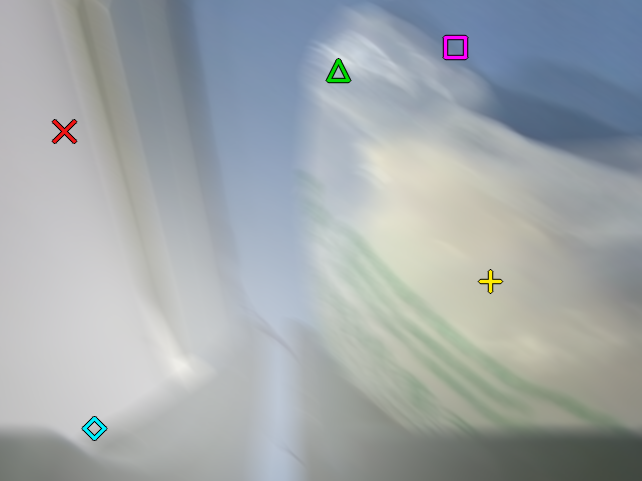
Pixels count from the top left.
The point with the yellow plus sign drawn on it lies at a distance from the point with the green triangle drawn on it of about five centimetres.
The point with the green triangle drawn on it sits eleven centimetres from the camera.
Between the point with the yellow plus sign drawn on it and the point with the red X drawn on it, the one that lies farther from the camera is the point with the red X drawn on it.
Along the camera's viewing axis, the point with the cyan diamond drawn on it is eighty centimetres out.
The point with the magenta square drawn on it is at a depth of nine centimetres.
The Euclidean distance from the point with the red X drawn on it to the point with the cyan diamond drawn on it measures forty-three centimetres.
